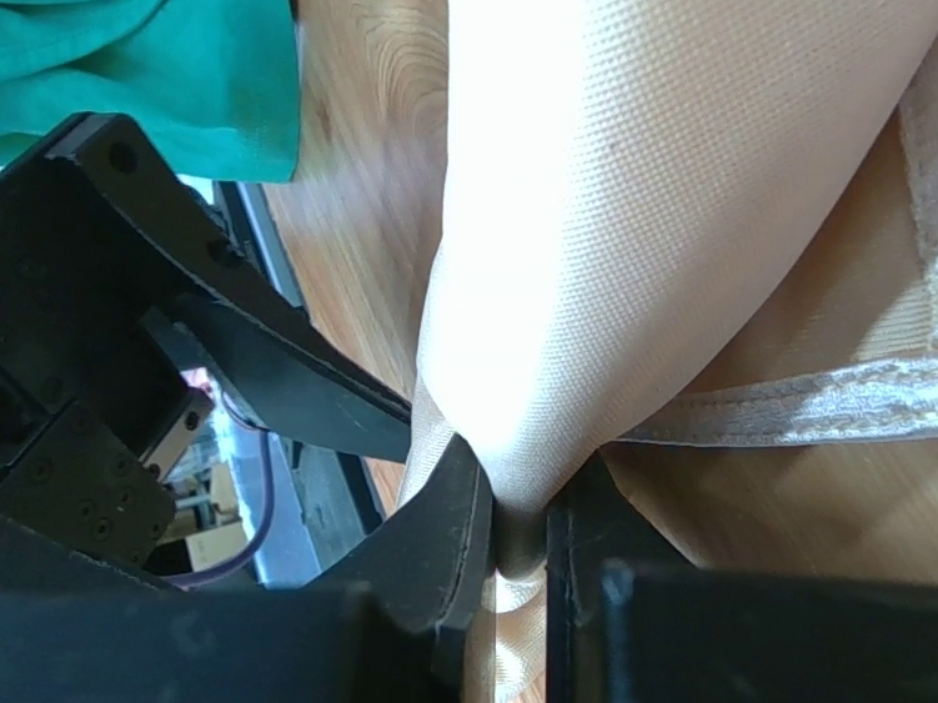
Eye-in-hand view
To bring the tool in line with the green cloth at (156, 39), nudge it left.
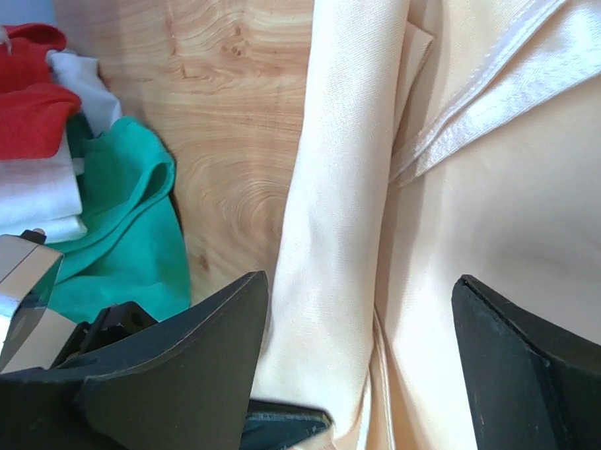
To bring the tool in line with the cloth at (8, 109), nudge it left.
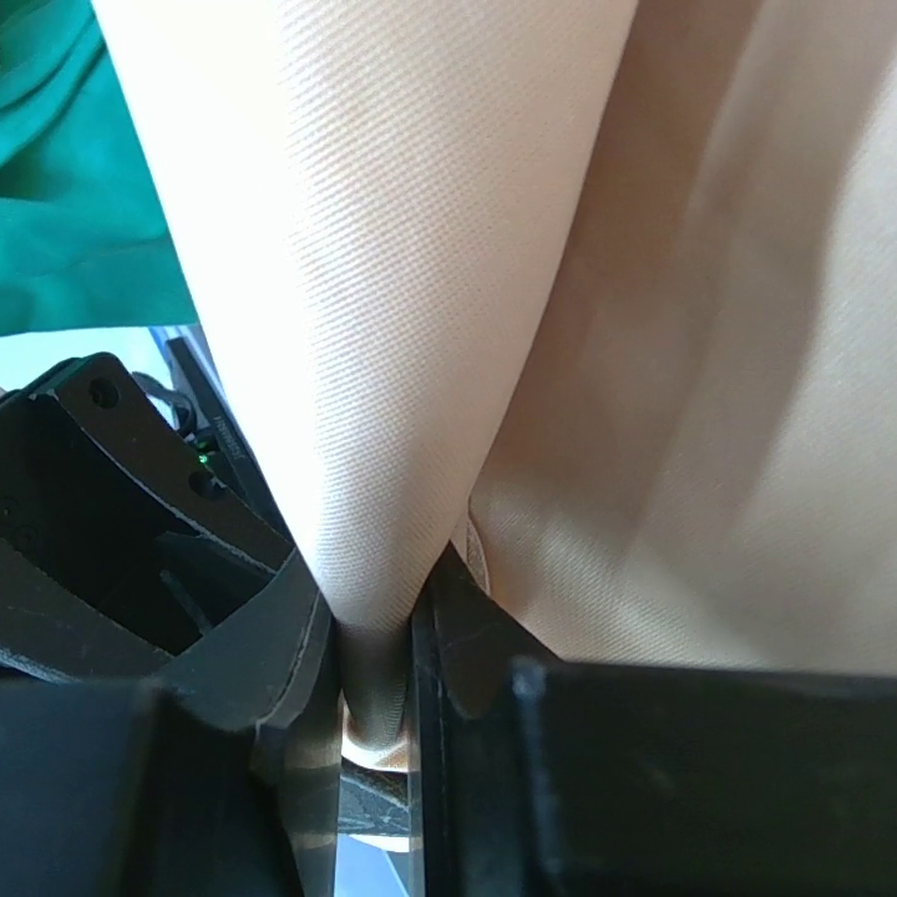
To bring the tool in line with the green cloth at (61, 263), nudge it left.
